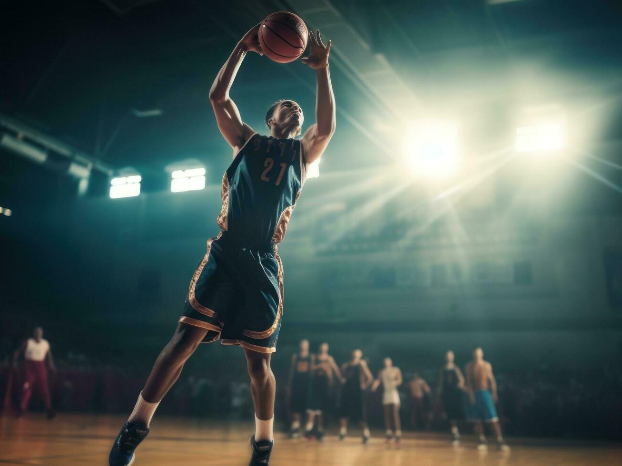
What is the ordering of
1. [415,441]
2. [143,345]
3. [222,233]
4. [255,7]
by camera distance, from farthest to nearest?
1. [143,345]
2. [415,441]
3. [255,7]
4. [222,233]

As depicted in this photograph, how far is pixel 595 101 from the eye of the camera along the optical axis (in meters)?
12.8

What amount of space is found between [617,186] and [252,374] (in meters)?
12.7

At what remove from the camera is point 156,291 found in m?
17.1

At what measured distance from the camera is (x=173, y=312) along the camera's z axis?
1678 centimetres

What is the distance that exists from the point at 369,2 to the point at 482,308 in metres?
8.36

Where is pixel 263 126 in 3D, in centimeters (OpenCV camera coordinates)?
(-115, -256, 1367)

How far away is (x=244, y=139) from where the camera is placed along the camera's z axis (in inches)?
114

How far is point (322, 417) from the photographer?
974 cm

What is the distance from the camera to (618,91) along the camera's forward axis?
41.1 ft

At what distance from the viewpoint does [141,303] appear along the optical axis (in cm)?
1717

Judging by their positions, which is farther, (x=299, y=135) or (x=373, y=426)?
(x=373, y=426)

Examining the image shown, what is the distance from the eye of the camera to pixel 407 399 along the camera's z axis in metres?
13.3

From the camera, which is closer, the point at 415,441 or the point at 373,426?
the point at 415,441

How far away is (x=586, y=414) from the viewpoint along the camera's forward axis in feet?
40.0

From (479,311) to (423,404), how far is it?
268 centimetres

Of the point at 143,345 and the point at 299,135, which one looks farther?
the point at 143,345

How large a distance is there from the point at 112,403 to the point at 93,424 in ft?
17.6

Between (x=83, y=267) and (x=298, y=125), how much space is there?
648 inches

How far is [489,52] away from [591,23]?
166 centimetres

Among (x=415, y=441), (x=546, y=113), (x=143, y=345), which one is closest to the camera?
(x=415, y=441)

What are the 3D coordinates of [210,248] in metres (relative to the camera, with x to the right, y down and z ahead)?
(-0.49, 0.07, 2.73)

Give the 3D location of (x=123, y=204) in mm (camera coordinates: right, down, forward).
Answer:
(-5717, -864, 17120)
